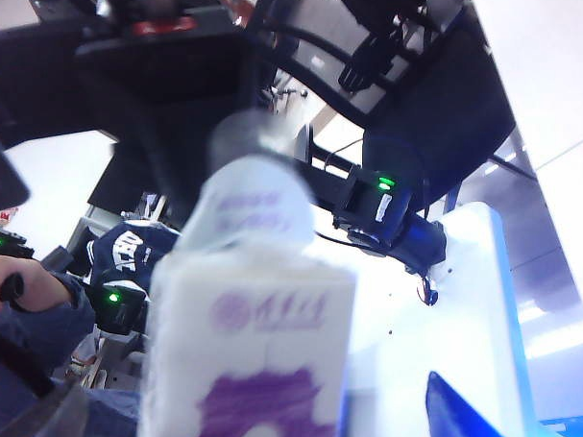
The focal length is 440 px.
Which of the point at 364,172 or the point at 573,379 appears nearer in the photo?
the point at 364,172

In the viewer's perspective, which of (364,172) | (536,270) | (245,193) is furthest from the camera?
(536,270)

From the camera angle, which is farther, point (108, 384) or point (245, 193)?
point (108, 384)

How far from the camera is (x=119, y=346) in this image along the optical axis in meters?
2.31

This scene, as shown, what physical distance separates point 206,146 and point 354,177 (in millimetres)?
315

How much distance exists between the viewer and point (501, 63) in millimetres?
584

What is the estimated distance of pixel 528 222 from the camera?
1.32 metres

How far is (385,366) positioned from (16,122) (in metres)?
0.45

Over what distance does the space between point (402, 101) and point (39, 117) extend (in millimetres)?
1494

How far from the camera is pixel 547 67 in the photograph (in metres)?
0.51

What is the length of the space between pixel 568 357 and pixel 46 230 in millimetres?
2487

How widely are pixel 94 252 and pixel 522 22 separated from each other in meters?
1.66

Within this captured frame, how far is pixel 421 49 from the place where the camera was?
158.7 cm

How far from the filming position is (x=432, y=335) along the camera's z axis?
47.0 centimetres

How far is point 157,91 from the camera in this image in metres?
0.16

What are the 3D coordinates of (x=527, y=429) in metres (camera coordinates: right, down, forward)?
(0.188, 0.168, 0.346)

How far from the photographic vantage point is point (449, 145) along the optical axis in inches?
47.34

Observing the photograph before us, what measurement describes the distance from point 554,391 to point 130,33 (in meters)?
1.21

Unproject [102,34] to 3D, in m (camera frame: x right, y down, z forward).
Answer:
(-0.064, -0.062, 0.149)

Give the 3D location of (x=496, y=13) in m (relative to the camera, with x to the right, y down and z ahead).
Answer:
(0.306, -0.306, 0.649)

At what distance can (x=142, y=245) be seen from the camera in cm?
172.5

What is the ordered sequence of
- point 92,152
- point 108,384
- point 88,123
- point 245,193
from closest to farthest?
1. point 245,193
2. point 88,123
3. point 108,384
4. point 92,152

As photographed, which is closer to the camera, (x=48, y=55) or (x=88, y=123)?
(x=48, y=55)
